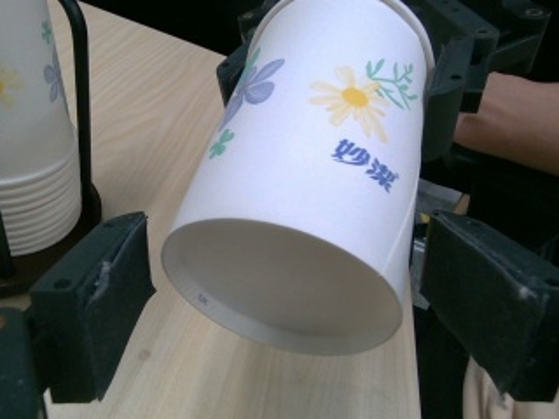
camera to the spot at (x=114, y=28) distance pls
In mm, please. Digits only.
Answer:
449
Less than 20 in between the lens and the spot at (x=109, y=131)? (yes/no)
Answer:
Yes.
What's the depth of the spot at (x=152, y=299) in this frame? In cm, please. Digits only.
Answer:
20.9
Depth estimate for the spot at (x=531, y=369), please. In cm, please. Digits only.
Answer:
7.0
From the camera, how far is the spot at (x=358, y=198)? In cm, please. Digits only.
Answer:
7.7
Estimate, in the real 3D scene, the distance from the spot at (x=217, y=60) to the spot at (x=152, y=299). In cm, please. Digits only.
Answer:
35.4
